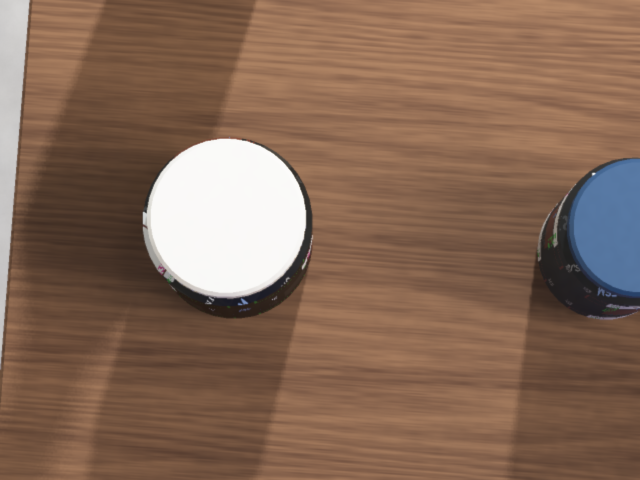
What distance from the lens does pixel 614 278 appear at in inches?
46.07

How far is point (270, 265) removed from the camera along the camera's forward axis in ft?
3.892

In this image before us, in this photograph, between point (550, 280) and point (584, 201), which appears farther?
point (550, 280)

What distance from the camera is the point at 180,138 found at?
132.2 cm

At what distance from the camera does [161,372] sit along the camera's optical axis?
51.59 inches

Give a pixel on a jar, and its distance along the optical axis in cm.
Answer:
(229, 227), 118.8 cm

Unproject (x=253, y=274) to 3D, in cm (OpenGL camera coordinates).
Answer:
(-3.3, -1.7, -118.6)

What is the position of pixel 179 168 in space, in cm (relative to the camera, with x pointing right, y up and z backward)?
(-6.9, 3.5, -119.1)

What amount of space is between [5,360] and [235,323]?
0.415ft

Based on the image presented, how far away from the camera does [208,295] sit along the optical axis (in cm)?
119.2

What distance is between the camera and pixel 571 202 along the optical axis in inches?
46.89

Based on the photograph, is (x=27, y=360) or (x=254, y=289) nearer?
(x=254, y=289)

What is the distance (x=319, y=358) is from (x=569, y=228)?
0.196m

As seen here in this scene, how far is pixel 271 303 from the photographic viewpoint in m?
1.268

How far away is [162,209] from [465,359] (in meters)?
0.214

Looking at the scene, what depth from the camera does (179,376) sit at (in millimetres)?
1310

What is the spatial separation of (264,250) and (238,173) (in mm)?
40
